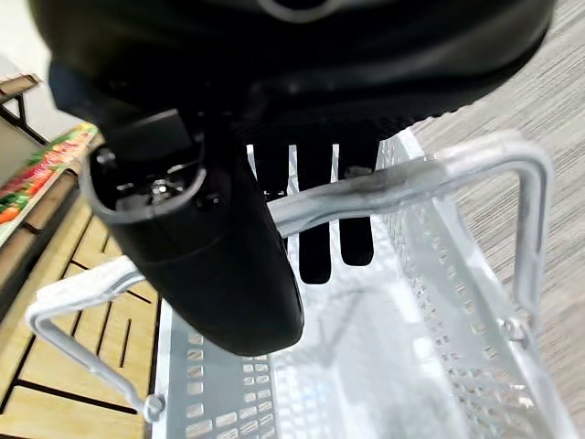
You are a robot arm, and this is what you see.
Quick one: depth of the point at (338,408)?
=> 320 millimeters
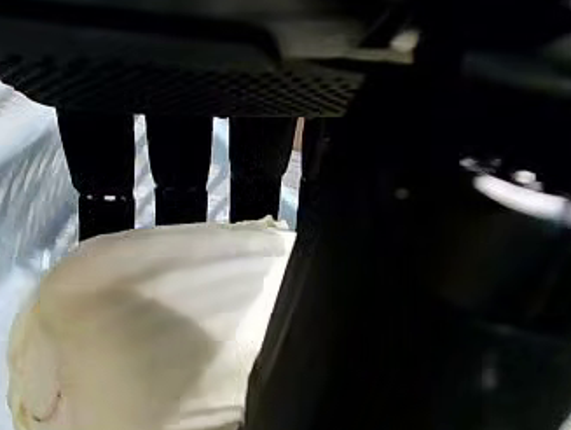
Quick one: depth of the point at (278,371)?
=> 66 millimeters
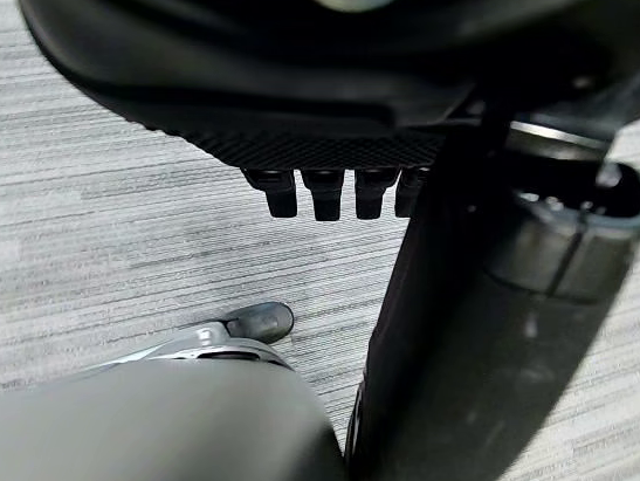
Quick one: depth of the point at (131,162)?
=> 636 millimeters
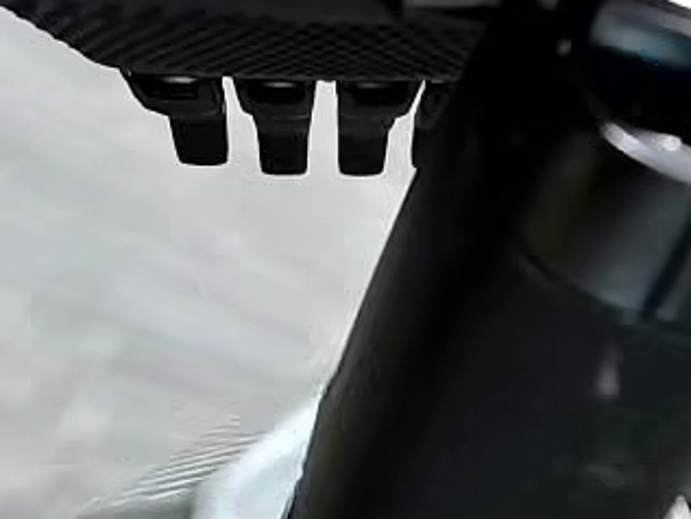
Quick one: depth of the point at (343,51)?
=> 69 millimeters
